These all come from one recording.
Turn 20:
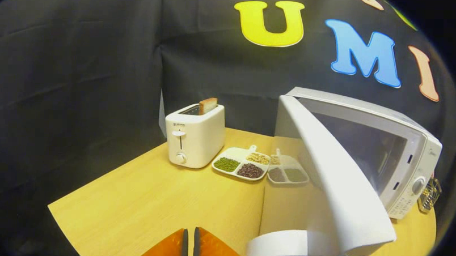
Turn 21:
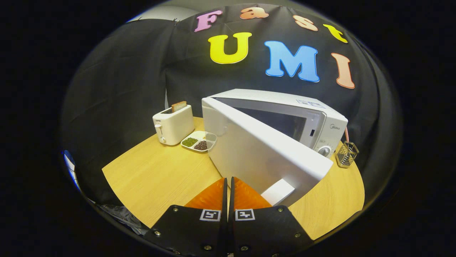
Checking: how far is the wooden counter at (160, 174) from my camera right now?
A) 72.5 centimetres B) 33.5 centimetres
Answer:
B
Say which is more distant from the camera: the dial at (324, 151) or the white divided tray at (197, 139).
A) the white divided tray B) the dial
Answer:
A
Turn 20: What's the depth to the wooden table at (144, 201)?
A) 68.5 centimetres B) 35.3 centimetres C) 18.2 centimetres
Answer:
B
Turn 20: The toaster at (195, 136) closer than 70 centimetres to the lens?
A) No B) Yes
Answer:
B
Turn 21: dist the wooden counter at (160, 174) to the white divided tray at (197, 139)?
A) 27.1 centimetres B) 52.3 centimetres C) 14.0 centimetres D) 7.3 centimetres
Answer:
A
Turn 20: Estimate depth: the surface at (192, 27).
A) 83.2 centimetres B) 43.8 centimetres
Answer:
A
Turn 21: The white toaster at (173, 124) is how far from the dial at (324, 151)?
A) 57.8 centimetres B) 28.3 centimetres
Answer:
A
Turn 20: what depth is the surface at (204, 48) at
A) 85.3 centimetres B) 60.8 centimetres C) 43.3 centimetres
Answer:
A
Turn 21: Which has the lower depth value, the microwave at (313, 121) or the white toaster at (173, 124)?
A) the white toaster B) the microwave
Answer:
B
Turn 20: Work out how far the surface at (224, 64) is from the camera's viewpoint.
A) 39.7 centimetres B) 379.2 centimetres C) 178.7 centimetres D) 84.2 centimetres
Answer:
D
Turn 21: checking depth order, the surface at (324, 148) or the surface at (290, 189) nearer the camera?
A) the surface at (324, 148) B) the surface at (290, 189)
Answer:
B
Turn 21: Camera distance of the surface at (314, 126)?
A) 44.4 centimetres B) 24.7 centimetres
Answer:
B
